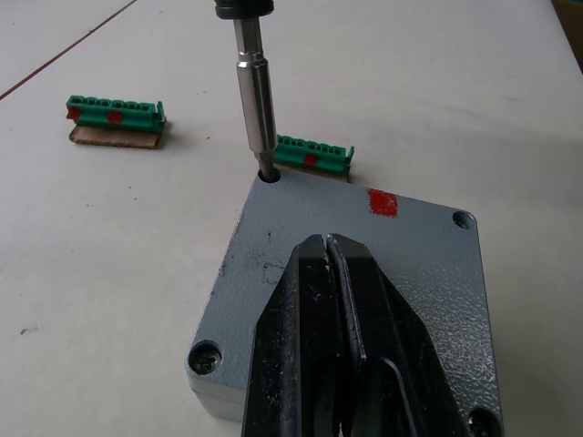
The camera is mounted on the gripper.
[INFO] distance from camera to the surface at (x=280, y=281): 87 millimeters.
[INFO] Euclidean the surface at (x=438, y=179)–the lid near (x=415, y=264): 119 millimeters.
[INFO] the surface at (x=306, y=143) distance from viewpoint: 191 millimeters.
